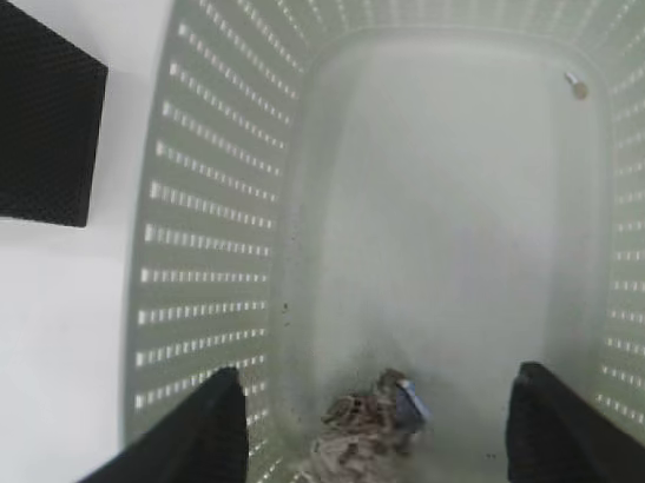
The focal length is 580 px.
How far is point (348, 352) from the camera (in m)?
0.233
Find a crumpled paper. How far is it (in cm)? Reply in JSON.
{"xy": [362, 443], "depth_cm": 22.1}
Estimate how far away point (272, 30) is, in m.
0.203
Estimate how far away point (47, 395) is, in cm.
24.5
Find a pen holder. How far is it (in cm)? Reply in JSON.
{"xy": [41, 130], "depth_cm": 21.3}
